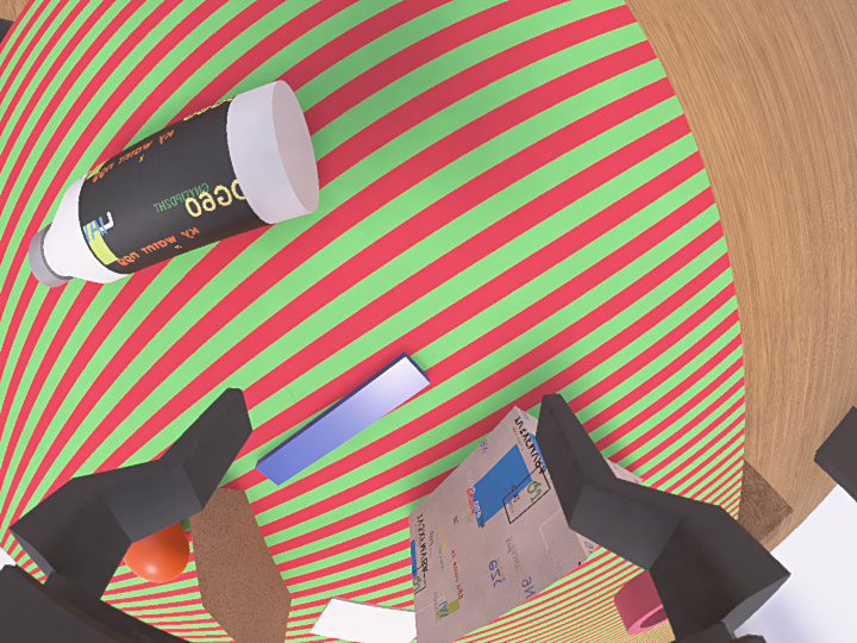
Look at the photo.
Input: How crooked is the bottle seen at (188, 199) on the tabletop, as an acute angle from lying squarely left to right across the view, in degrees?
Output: 11
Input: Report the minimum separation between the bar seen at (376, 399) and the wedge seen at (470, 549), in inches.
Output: 1.9
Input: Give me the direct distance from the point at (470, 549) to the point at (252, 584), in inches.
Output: 6.0
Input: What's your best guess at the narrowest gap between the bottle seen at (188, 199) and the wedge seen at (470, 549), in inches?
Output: 5.2
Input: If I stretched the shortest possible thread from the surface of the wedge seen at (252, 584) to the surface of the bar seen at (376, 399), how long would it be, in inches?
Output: 1.2
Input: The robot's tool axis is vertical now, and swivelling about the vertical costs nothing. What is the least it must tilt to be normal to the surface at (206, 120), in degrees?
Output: 38
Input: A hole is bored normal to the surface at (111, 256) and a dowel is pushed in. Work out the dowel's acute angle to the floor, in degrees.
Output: 51
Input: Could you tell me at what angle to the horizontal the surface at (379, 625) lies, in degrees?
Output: 0
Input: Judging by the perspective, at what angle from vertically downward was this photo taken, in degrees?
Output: 22
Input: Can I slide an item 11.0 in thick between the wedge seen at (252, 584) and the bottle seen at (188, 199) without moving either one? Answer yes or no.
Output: no
